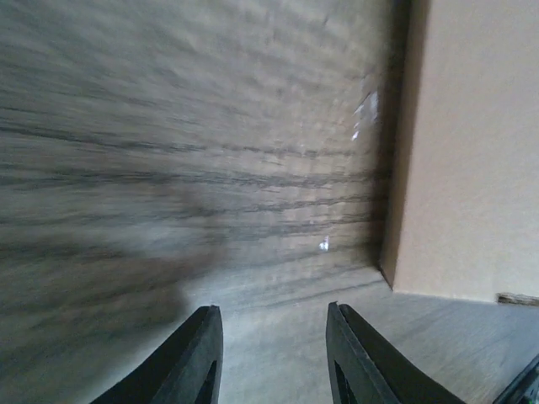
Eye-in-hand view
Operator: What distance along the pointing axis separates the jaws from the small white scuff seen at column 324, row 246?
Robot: about 4.5 centimetres
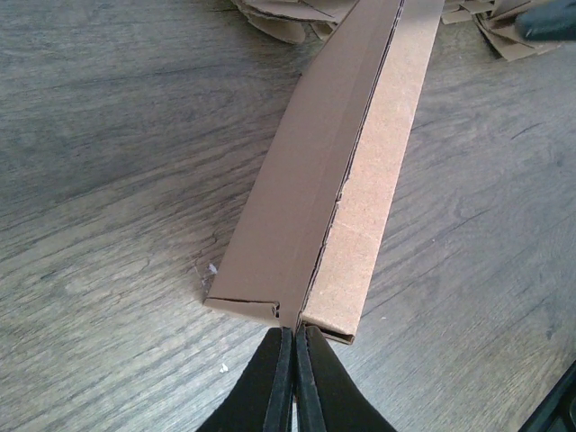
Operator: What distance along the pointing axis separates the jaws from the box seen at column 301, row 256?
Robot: about 3.6 centimetres
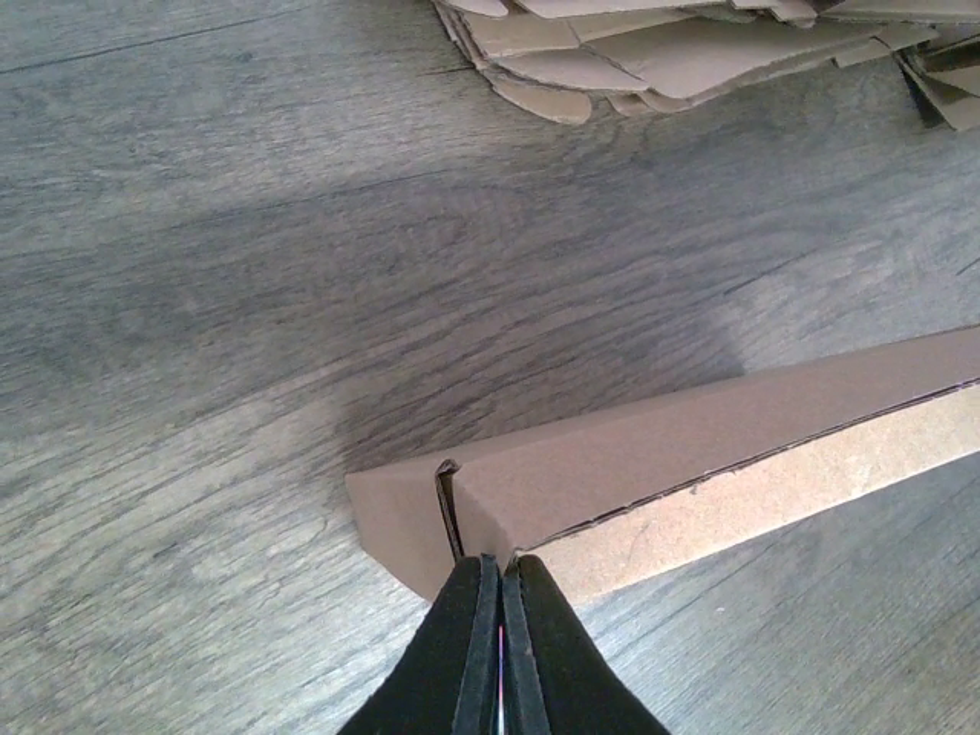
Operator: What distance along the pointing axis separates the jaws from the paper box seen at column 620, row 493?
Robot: about 2.0 centimetres
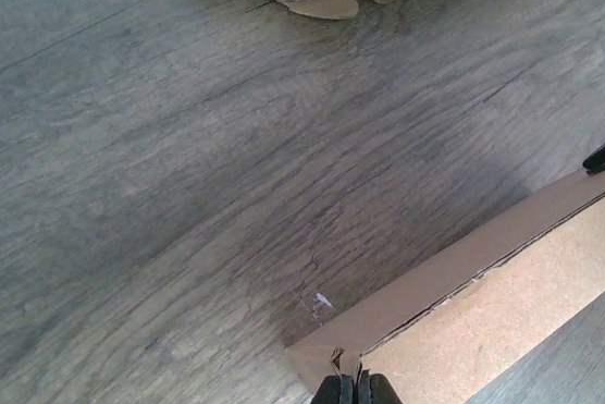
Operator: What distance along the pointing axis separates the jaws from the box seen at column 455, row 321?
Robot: about 2.9 centimetres
